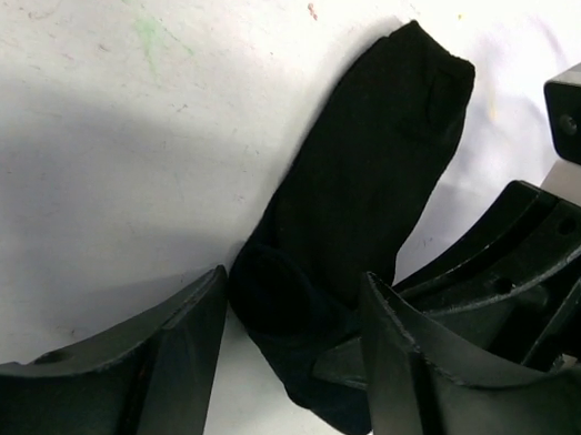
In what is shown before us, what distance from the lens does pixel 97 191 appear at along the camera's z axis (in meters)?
0.121

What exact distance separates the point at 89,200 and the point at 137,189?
1.3 cm

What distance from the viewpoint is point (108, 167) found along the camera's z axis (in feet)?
0.399

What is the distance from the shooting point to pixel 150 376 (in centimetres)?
7.8

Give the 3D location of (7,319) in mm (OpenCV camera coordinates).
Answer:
(-72, 26, 112)

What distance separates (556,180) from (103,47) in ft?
0.644

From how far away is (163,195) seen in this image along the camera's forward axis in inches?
5.29

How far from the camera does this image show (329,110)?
6.72 inches

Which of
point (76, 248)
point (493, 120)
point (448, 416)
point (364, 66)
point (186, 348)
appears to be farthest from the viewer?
point (493, 120)

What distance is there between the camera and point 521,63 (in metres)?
0.284

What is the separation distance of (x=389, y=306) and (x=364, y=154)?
0.095 metres

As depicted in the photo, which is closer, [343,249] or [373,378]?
[373,378]

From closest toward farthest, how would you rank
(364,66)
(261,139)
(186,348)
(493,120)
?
(186,348)
(261,139)
(364,66)
(493,120)

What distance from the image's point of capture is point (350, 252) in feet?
0.630

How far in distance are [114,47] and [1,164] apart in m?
0.041

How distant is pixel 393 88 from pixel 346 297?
95mm

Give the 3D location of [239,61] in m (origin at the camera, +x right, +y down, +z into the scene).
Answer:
(-0.016, -0.051, 0.143)

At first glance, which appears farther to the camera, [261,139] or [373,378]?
[261,139]

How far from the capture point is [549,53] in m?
0.312

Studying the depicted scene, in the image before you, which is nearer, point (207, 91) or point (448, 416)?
point (448, 416)

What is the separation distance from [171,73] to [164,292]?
6.8 centimetres

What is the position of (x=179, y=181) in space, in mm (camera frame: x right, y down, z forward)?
(-34, -11, 137)

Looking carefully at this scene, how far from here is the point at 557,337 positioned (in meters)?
0.167
